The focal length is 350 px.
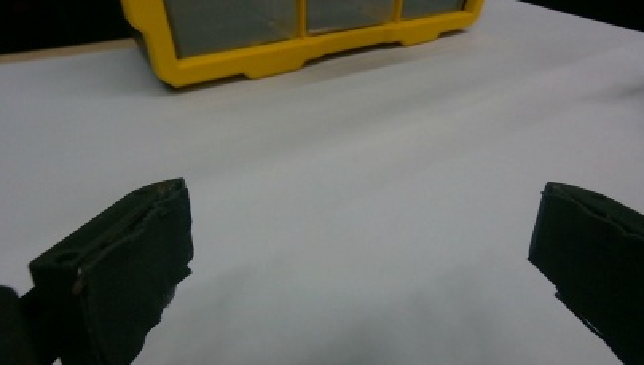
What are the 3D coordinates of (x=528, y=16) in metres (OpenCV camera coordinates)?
(0.314, -0.252, 0.515)

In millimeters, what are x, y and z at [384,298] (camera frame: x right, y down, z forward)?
(27, 51, 151)

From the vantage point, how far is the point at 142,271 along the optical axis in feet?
0.224

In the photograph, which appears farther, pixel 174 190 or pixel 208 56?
pixel 208 56

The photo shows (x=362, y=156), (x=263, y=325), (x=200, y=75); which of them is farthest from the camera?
(x=200, y=75)

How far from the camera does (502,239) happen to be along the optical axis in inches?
7.06

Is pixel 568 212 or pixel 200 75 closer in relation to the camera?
pixel 568 212

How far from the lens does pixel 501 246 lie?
6.91 inches

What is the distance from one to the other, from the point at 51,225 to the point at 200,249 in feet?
0.254

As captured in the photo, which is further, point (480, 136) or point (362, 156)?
point (480, 136)

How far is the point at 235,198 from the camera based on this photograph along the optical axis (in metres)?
0.194

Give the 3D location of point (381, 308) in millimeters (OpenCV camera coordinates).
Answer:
(25, 54, 147)

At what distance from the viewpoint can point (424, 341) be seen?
137 mm

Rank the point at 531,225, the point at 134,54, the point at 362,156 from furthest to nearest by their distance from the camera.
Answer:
the point at 134,54 → the point at 362,156 → the point at 531,225

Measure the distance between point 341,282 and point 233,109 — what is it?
17.0 cm

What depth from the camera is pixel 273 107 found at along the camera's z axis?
272 millimetres

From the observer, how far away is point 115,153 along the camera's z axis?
0.220m

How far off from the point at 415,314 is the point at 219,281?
0.086 meters

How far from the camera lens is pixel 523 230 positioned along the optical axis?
18.4 centimetres

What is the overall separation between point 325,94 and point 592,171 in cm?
20.1

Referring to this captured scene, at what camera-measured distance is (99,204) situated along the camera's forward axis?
185 mm

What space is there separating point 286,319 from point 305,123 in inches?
5.99

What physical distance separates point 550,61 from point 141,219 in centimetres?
44.7
